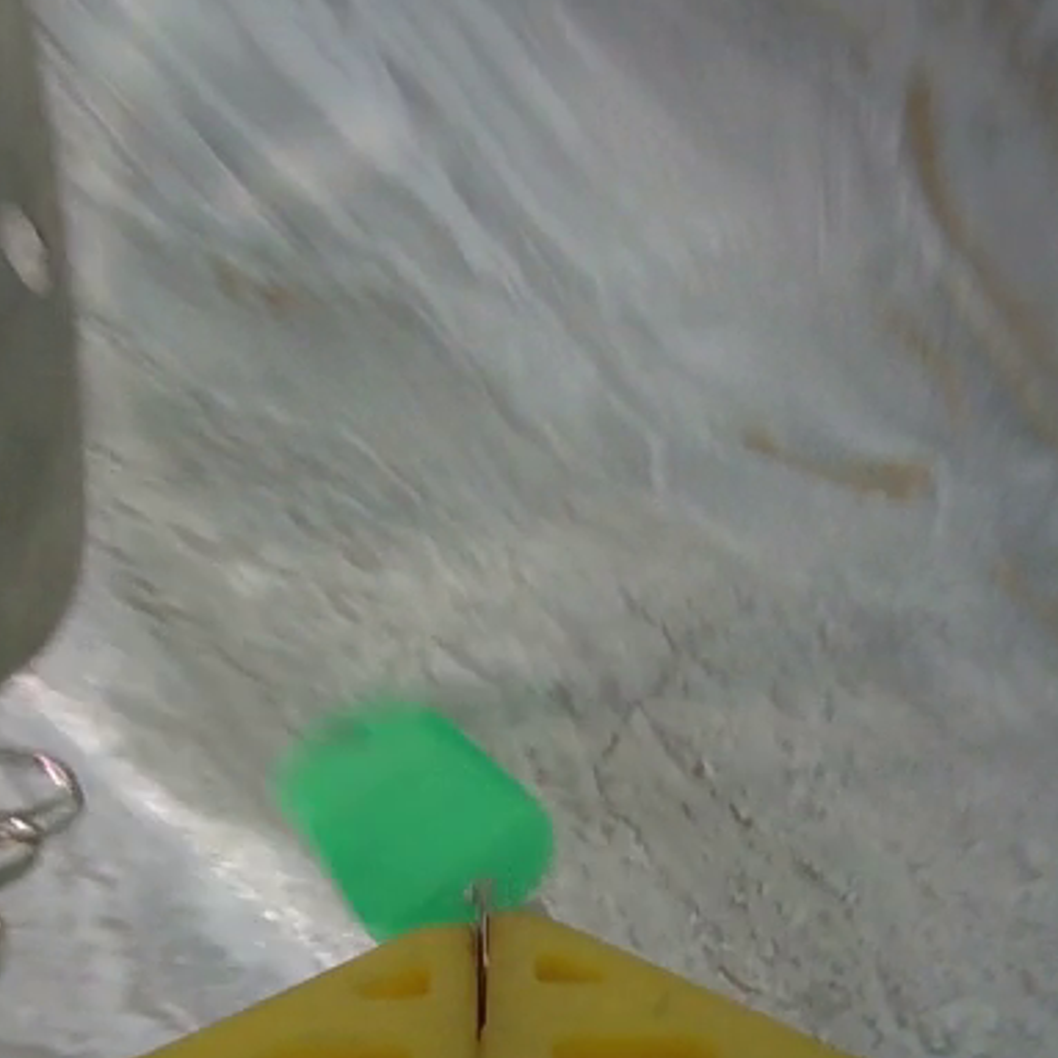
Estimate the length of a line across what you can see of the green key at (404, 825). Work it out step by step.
Actual span ≈ 2.5 cm
Opposite edges: (330, 875), (498, 763)
Apparent span = √((498 - 330)² + (875 - 763)²) = 202 px
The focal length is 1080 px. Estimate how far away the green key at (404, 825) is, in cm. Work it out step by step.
Distance = focal length · actual span / apparent span = 1080 · 2.5 / 202 = 13.4 cm
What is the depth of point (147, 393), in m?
0.149
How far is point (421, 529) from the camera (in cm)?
14.3
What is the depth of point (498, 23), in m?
0.143
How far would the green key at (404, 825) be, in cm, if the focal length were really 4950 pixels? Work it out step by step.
Distance = focal length · actual span / apparent span = 4950 · 2.5 / 202 = 61.3 cm
